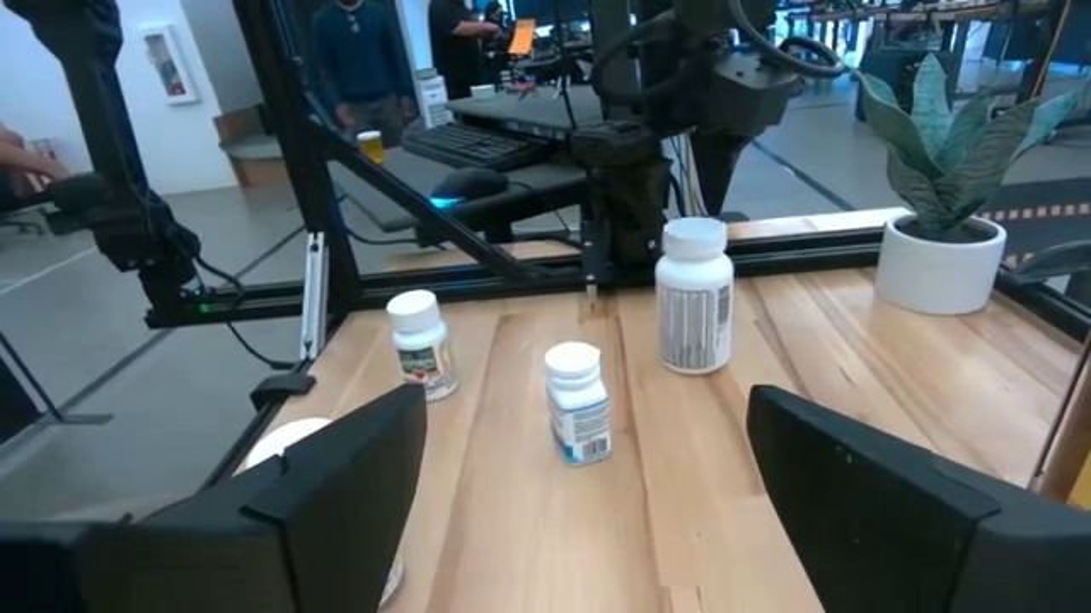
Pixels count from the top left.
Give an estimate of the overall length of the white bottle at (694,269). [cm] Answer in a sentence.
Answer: End to end, the white bottle at (694,269) spans about 13.8 centimetres.
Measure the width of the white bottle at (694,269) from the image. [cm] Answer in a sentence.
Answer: The physical width of the white bottle at (694,269) comes out to 6.2 centimetres.
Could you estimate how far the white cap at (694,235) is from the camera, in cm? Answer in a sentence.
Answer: The camera sees the white cap at (694,235) at a depth of 44.7 centimetres.
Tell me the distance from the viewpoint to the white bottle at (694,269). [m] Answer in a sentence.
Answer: From the viewpoint of this photo, the white bottle at (694,269) is 0.454 metres away.
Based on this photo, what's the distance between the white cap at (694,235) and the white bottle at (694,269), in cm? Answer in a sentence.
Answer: The real-world distance between the white cap at (694,235) and the white bottle at (694,269) is approximately 2.8 centimetres.
